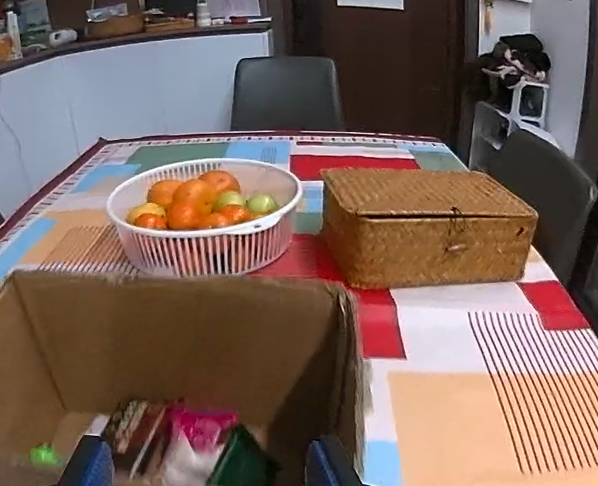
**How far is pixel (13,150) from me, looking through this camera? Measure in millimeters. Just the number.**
1461

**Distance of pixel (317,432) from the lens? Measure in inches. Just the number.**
13.3

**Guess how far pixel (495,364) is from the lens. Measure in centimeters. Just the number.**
44.3

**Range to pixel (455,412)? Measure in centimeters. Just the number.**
38.5

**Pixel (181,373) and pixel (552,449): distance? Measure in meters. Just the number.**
0.321

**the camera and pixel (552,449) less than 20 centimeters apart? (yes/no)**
no

